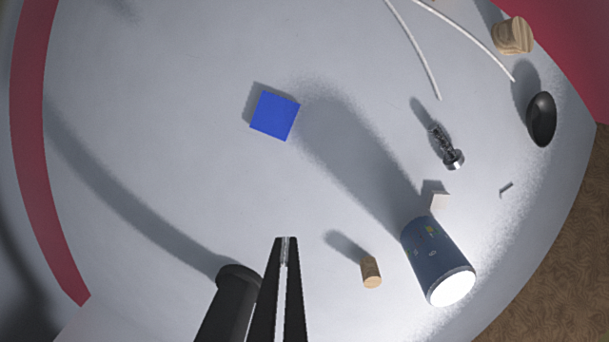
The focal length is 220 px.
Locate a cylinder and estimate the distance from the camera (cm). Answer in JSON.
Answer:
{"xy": [370, 272], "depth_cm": 28.4}

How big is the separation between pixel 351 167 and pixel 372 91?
9.7 centimetres

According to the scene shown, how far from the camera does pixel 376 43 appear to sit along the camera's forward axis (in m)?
0.223

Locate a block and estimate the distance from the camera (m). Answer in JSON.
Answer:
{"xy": [438, 199], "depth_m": 0.267}

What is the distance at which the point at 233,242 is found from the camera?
32.6 centimetres

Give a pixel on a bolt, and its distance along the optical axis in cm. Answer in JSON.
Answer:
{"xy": [451, 156], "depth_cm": 23.8}

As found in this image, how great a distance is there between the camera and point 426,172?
0.270 metres

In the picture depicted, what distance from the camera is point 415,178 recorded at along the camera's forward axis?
10.77 inches

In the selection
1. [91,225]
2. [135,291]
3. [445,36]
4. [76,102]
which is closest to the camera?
[445,36]

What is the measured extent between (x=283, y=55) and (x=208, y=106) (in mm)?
114

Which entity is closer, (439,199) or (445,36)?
(445,36)

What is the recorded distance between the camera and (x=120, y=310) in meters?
0.497

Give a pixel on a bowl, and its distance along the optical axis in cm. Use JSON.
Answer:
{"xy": [541, 119], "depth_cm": 21.7}

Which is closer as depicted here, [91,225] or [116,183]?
[116,183]

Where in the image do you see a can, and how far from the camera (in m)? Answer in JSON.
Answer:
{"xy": [436, 261], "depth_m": 0.204}

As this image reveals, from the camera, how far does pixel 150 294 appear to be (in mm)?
414

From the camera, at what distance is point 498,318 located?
0.385 m

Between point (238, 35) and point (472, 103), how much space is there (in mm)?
318

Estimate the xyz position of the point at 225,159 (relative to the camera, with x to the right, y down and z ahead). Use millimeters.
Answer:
(-105, -16, 282)

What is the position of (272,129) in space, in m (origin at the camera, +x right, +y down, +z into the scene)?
(-0.037, -0.049, 0.257)

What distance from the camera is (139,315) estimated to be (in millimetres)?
479

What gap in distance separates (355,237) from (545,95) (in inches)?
15.66

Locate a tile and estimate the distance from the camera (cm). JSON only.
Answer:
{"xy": [274, 115], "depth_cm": 25.1}
